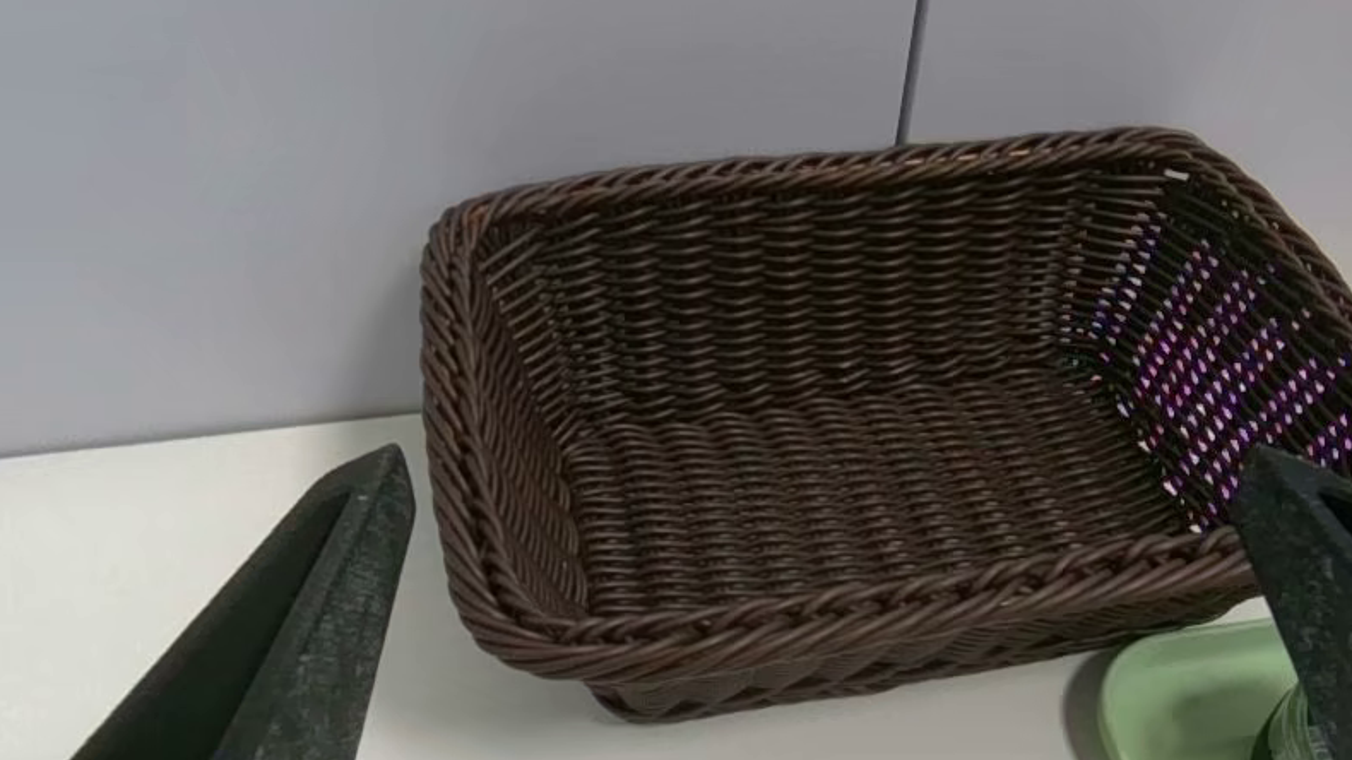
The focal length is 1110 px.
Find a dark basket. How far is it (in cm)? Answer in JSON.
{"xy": [906, 432], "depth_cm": 44.6}
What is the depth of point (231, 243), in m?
0.389
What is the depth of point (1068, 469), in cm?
43.4
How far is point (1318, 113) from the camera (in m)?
0.428
